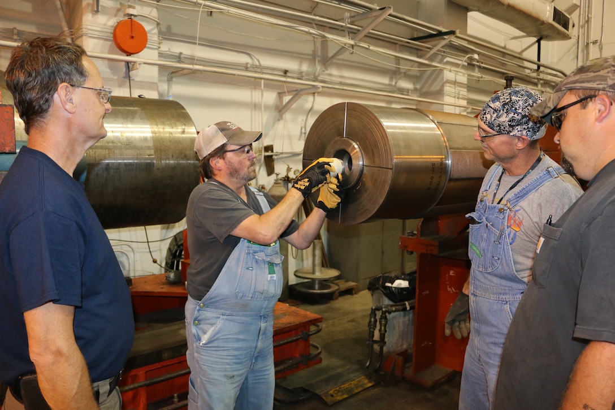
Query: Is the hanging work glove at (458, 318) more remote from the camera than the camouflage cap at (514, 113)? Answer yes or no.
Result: yes
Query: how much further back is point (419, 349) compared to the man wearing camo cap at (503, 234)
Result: 1.26 m
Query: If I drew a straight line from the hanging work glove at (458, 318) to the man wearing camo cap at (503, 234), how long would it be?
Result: 0.65 m
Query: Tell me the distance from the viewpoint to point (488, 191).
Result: 1.95 m
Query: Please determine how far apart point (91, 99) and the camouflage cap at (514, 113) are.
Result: 1.19 m
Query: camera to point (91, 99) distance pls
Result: 1.48 m
